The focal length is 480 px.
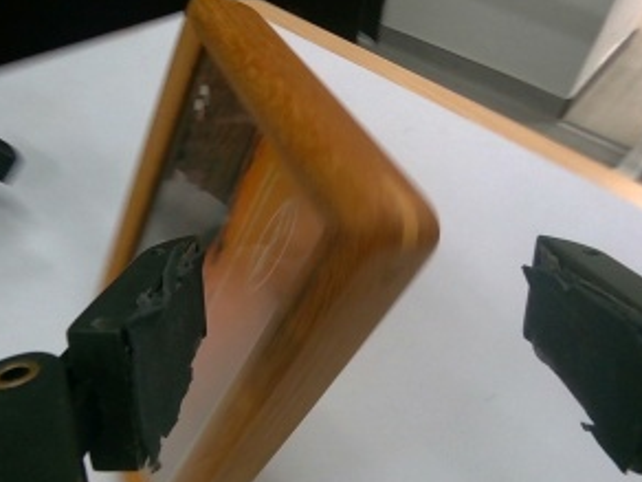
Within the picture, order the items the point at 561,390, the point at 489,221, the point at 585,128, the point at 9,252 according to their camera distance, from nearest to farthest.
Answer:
the point at 561,390 < the point at 9,252 < the point at 489,221 < the point at 585,128

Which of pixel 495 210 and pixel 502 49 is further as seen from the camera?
pixel 502 49

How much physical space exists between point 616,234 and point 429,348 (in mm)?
167

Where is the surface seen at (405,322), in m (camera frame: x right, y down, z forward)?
(0.046, 0.045, 0.262)

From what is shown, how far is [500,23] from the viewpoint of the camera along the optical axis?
1.513m

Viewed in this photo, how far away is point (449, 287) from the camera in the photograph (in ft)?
0.917

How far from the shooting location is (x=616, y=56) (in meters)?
1.887

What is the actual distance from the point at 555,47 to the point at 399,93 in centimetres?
131.5

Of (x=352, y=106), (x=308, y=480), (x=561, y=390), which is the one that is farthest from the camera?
(x=352, y=106)

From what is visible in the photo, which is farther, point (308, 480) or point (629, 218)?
point (629, 218)

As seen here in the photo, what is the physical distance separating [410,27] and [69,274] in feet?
5.603

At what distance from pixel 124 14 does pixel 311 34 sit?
52.6 centimetres

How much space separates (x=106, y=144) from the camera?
0.349 meters

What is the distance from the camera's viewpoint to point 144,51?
437 mm

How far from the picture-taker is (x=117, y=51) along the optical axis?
43.4cm

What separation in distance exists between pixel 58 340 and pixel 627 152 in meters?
1.658

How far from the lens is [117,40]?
44.8cm

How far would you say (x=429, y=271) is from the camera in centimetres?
28.6

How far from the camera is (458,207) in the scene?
1.066 feet

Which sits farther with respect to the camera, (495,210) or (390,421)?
(495,210)

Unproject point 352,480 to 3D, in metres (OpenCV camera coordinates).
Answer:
(0.014, 0.104, 0.206)

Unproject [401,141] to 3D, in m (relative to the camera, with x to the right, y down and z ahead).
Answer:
(0.063, -0.077, 0.371)

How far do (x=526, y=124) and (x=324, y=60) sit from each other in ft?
4.185
